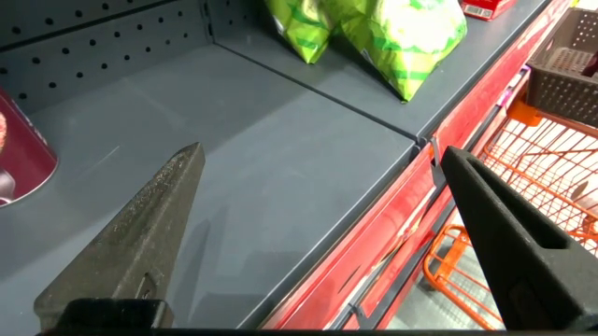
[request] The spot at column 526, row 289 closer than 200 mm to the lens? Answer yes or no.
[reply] yes
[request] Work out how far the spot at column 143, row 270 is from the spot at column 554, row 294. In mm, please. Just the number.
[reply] 97
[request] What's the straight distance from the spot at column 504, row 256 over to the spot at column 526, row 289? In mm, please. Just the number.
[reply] 10
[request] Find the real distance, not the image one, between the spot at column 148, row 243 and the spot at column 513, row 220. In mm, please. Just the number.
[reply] 100
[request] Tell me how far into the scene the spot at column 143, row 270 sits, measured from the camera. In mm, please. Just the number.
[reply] 75
